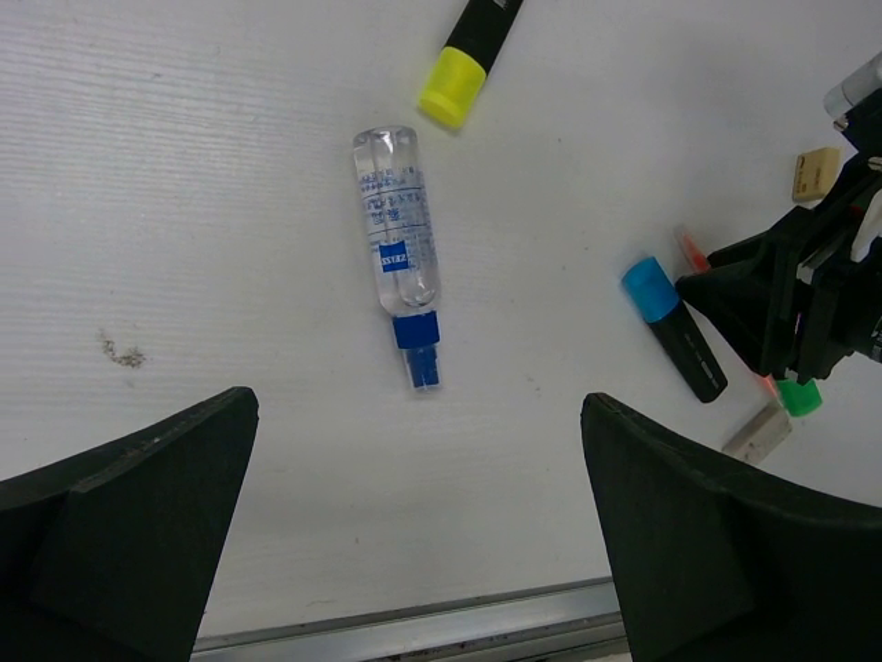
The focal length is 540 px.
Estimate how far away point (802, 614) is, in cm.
6.1
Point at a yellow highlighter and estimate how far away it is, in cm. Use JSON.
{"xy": [483, 28], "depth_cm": 27.9}
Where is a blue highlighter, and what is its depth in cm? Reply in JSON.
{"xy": [663, 309], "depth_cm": 32.5}
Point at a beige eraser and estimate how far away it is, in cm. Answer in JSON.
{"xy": [816, 166], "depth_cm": 36.5}
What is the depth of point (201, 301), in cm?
25.3
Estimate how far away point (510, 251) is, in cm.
30.6
